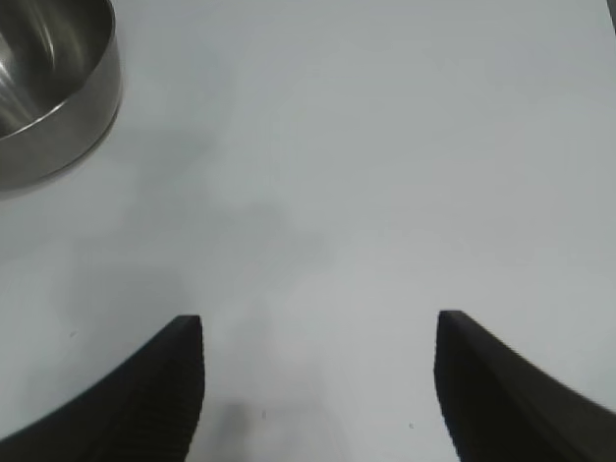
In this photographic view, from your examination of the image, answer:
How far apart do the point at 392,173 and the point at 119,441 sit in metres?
0.30

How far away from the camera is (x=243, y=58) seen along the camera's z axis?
1.351ft

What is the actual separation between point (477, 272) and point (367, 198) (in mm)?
86

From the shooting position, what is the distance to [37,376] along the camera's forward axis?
28.2 centimetres

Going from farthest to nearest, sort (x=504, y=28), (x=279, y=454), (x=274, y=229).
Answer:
(x=504, y=28)
(x=274, y=229)
(x=279, y=454)

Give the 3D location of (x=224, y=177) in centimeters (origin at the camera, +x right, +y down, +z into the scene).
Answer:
(-5.8, -3.8, 35.2)

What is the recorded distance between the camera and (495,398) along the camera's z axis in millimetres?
89

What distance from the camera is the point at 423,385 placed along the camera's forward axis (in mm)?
285

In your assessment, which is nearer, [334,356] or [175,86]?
[334,356]

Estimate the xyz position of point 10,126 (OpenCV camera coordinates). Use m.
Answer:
(-0.216, -0.076, 0.369)

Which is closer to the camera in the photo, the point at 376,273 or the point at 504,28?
the point at 376,273

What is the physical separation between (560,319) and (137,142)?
12.01 inches

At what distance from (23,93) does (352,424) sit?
0.33 metres

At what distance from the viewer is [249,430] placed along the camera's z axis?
27.1 cm

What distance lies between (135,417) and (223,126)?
31.6 cm

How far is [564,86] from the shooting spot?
40.5 cm

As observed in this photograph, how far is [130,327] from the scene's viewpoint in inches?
11.69

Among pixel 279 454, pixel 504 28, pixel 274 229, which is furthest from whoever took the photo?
pixel 504 28

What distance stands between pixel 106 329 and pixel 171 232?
0.233 feet

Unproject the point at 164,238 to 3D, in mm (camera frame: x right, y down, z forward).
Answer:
(-93, 5, 327)

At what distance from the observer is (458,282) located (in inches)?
12.46

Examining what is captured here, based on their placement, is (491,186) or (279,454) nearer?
(279,454)

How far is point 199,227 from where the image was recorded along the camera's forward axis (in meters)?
0.33
